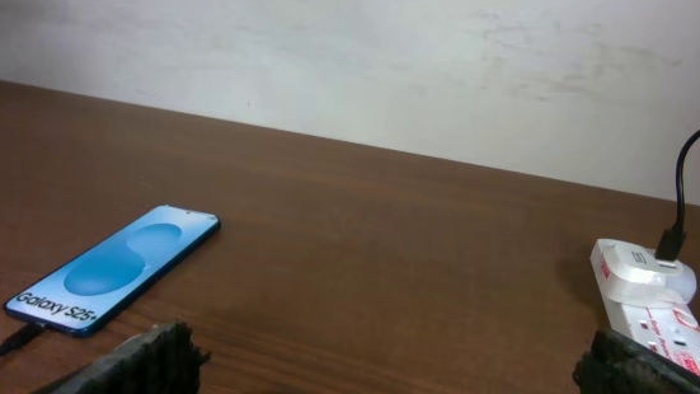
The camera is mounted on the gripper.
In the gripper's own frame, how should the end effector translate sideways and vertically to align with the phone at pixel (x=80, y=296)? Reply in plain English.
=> It's 236 millimetres to the left and 125 millimetres down.
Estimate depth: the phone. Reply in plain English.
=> The camera is 305 millimetres from the phone.
